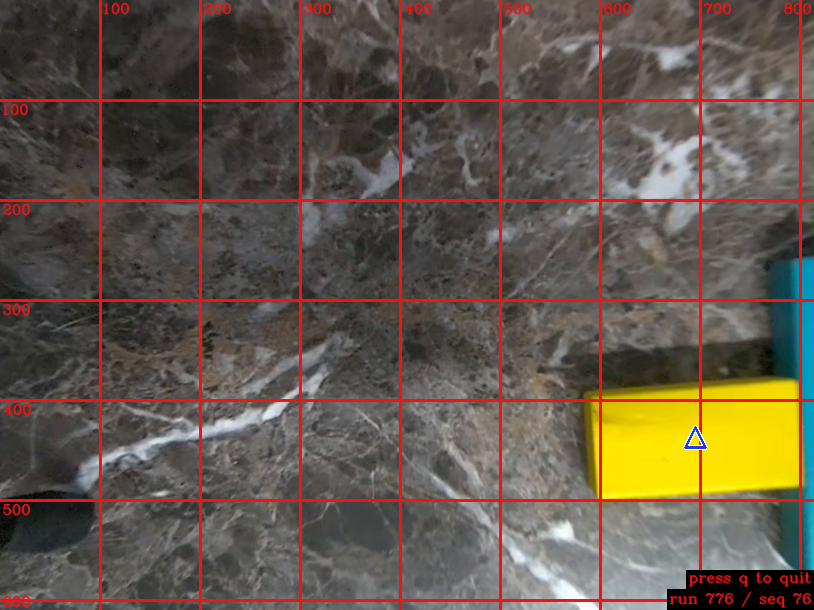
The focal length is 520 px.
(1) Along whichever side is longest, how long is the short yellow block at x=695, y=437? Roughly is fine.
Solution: about 6 centimetres
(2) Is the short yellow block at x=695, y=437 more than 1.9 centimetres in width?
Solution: yes
